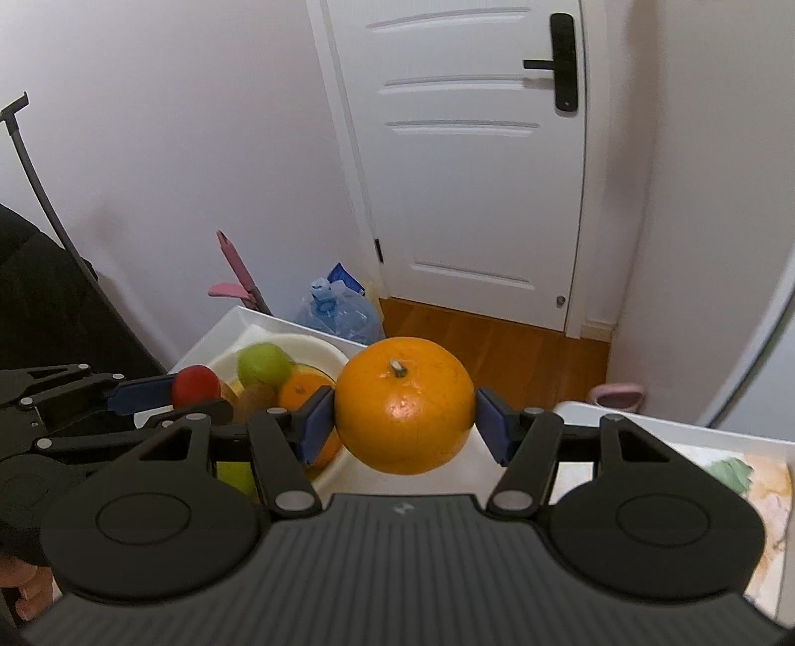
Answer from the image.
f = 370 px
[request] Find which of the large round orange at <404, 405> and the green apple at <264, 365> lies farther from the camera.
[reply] the green apple
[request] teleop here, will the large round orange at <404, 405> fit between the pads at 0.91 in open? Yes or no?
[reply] no
